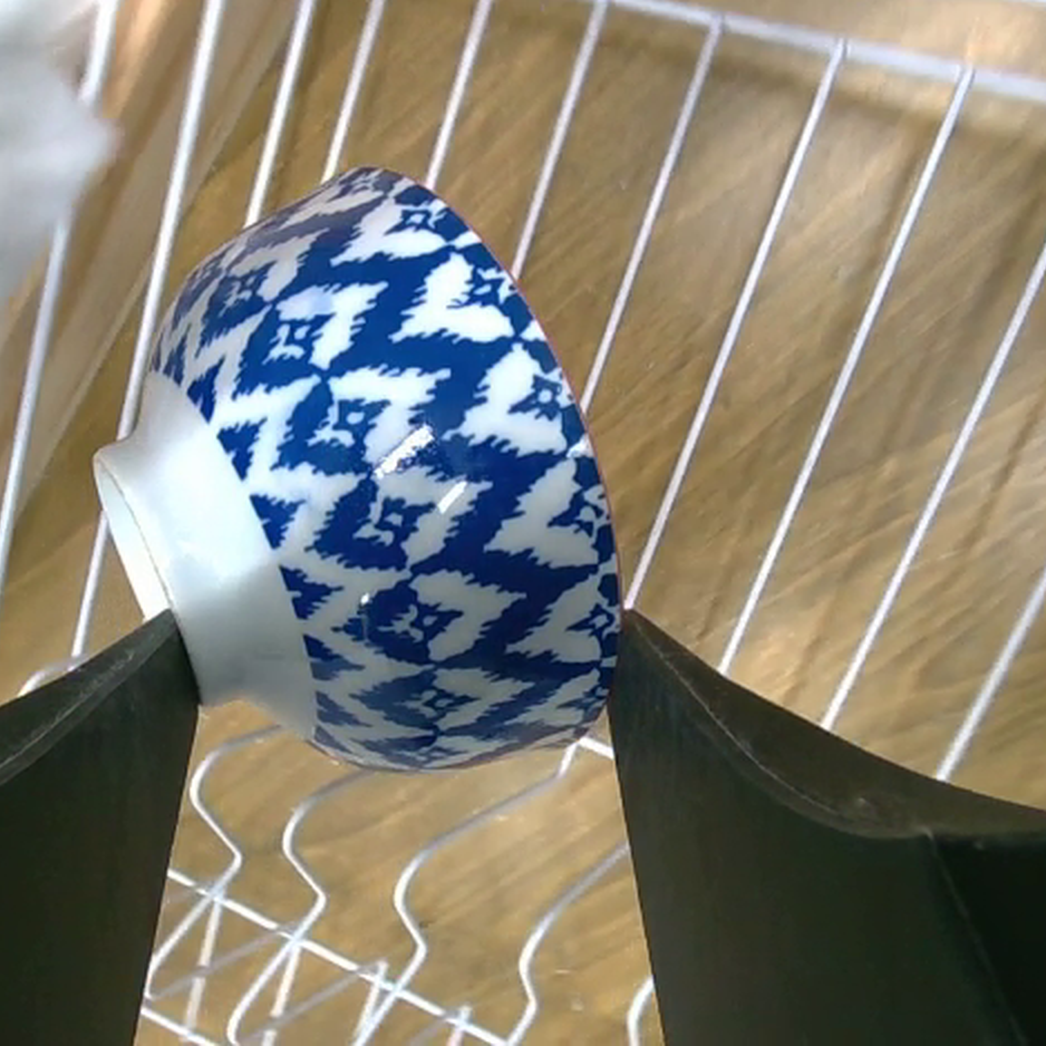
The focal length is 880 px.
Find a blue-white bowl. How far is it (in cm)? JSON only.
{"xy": [355, 494], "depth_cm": 11.8}
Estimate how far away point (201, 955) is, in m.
0.34
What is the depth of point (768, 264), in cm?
23.8
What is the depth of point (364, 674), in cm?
12.7
